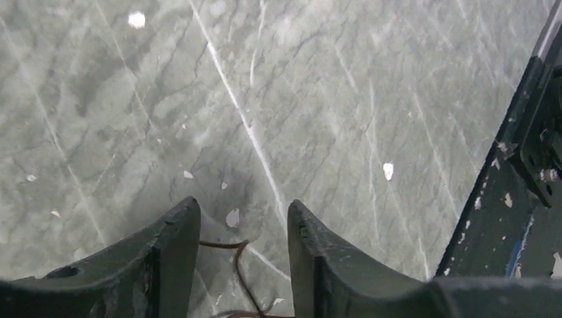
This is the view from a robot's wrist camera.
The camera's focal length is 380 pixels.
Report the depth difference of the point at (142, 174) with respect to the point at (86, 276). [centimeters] 7.9
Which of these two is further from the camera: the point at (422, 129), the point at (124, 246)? point at (422, 129)
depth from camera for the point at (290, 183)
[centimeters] 18.9
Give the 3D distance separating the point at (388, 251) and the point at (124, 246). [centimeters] 17.0
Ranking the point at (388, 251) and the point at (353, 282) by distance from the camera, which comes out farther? point at (388, 251)
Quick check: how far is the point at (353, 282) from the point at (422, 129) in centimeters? 20.1
